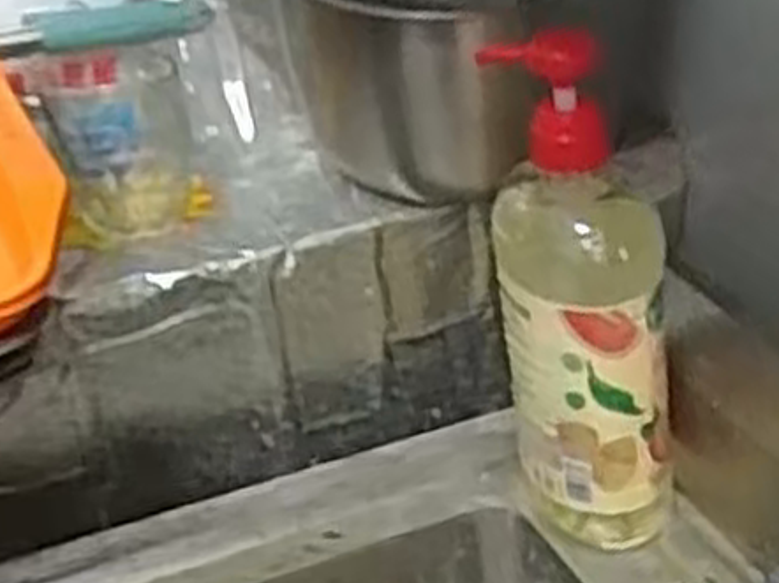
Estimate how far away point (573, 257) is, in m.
0.651
